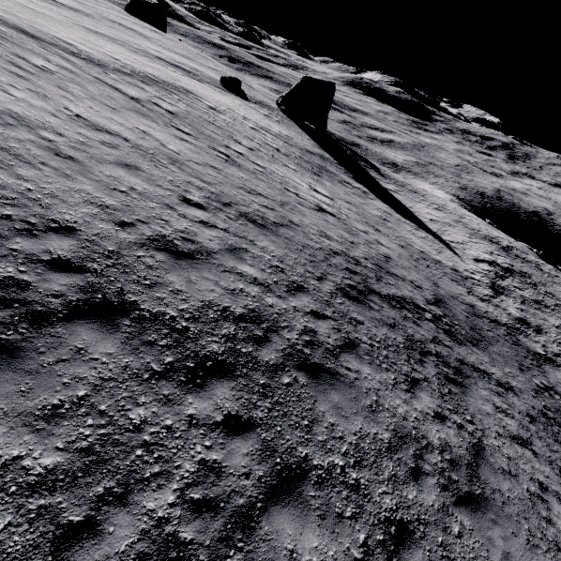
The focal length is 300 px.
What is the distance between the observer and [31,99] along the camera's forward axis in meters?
9.11

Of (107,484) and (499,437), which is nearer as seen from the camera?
(107,484)

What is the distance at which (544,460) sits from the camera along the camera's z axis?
30.0 feet

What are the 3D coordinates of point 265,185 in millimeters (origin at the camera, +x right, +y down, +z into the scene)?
(-739, -4495, 14289)

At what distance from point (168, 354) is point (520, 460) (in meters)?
10.00

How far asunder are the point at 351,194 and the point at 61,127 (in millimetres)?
19436

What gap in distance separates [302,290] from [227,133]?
13512 mm

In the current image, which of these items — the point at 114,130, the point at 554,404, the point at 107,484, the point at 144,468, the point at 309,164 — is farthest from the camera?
the point at 309,164

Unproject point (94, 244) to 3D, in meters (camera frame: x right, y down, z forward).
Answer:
(-3.81, -0.74, 6.10)

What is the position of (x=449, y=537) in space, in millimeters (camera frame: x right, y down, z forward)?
(3083, 4676, 5416)

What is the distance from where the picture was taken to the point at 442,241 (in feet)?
88.1

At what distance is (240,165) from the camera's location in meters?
14.7

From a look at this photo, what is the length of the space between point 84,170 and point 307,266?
6.89m

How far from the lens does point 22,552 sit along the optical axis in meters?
2.83

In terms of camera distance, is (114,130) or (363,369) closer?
(363,369)

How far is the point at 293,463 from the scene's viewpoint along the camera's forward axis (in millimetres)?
4906

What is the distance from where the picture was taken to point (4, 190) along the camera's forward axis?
5.91m

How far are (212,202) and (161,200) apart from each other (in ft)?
6.31

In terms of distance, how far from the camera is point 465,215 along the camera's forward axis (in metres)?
42.3

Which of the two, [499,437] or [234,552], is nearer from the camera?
[234,552]

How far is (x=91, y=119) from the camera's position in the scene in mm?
10179

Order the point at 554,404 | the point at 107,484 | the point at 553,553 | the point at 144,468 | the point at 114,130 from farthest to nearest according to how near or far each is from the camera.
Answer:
the point at 554,404, the point at 114,130, the point at 553,553, the point at 144,468, the point at 107,484

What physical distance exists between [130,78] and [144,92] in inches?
96.5
